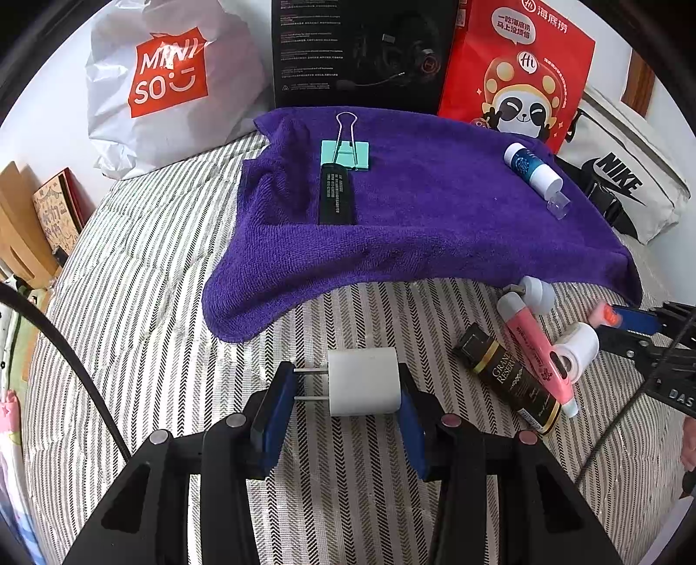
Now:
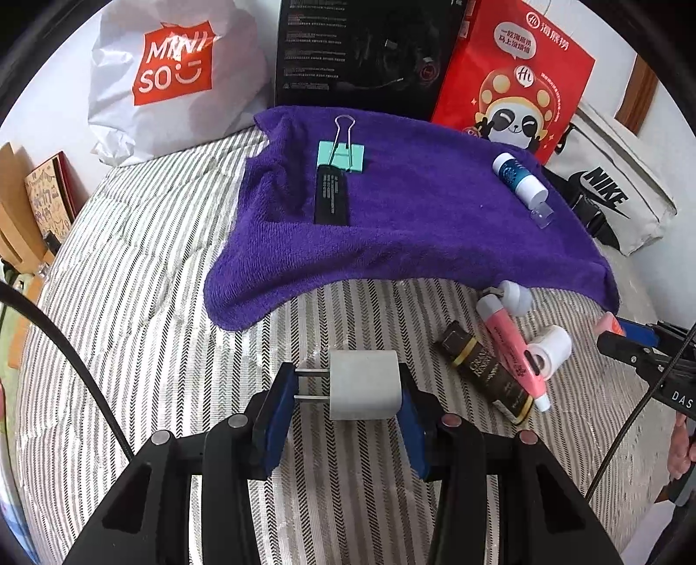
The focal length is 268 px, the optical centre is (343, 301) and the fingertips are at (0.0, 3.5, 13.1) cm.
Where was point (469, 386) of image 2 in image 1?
[491, 395]
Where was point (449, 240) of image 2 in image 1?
[461, 236]
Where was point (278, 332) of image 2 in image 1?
[282, 343]
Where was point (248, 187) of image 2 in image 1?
[246, 190]
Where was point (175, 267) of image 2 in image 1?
[175, 278]
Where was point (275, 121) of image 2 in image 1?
[275, 123]
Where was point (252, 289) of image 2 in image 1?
[251, 298]
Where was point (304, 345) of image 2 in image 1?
[309, 356]
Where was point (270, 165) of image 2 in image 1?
[268, 166]
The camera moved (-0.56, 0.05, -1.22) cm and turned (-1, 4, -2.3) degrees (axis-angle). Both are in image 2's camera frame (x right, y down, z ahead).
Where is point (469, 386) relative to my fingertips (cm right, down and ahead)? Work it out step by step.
Same point in image 1: (491, 395)
Lens distortion: too large to triangulate
Estimated depth: about 13.9 cm
Right of the camera: about 7.4 cm
Down from the camera: about 5.0 cm
From the fingertips = (right, down, depth) - fingertips = (7.4, 5.0, 13.9) - (0.0, 3.5, 13.1) = (7.4, 1.5, 0.8) cm
Between the fingers? no
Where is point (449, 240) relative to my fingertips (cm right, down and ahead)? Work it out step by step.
Same point in image 1: (461, 236)
Lens distortion: small
Without the rotation = (461, 236) rotated by (1, -4, 2.3) degrees = (442, 237)
Shift in x = 442 - 449 = -7 px, too small to triangulate
Estimated depth: about 14.7 cm
Right of the camera: about 6.3 cm
Down from the camera: about -3.6 cm
From the fingertips = (right, down, depth) - fingertips = (6.3, -3.6, 14.7) - (0.0, 3.5, 13.1) = (6.3, -7.1, 1.6) cm
Between the fingers? no
